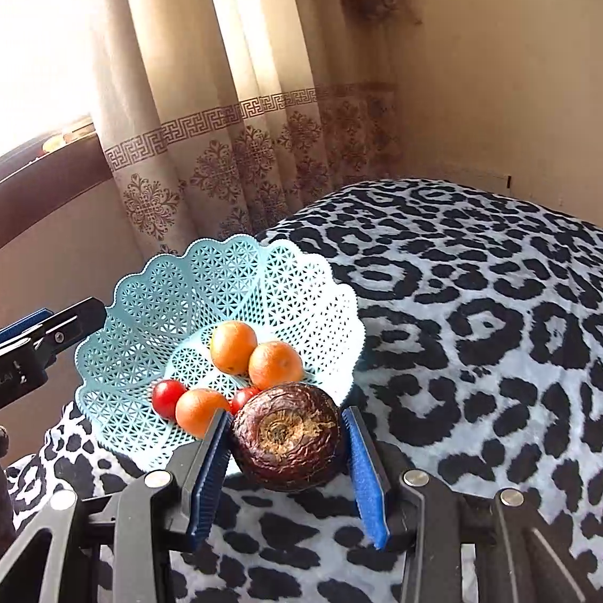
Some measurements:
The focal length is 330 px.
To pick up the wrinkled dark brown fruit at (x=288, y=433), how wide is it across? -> 3.8cm
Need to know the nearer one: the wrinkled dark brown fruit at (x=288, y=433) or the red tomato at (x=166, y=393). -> the wrinkled dark brown fruit
